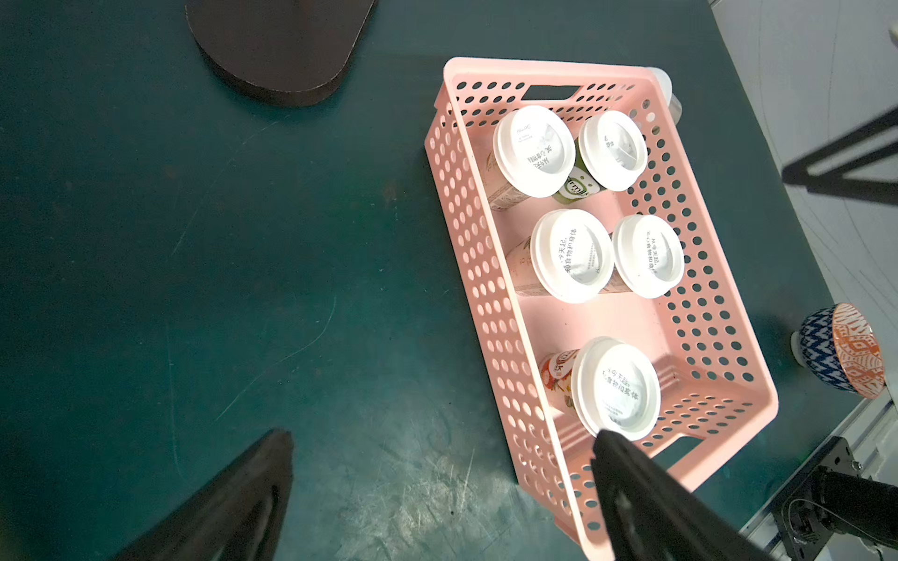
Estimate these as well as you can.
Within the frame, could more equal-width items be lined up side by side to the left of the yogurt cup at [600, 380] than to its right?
Yes.
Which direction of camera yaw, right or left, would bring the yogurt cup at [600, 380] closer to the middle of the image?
Right.
